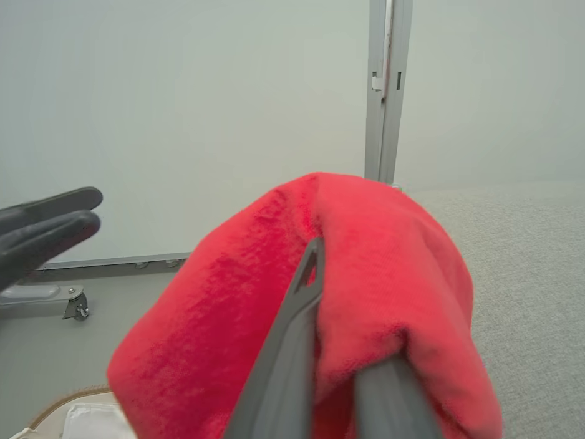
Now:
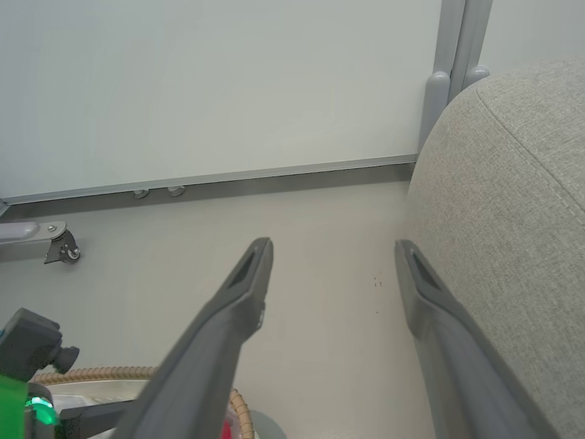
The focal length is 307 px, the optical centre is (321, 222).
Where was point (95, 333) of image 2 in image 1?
[102, 376]
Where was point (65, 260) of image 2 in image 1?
[77, 317]
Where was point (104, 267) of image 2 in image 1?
[110, 323]
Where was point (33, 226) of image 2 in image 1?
[55, 288]
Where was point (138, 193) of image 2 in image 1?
[139, 264]
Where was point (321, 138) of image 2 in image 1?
hidden
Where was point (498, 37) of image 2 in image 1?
[403, 167]
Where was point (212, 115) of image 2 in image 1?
[211, 209]
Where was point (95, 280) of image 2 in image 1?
[102, 334]
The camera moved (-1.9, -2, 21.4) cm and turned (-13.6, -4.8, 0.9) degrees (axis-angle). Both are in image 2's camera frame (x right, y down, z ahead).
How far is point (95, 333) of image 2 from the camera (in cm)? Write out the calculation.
Same point in image 1: (102, 376)
Lens distortion: too large to triangulate
Depth by eye ≈ 49.4 cm
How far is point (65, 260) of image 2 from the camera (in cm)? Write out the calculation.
Same point in image 1: (77, 317)
Lens distortion: too large to triangulate
Depth by eye ≈ 58.8 cm
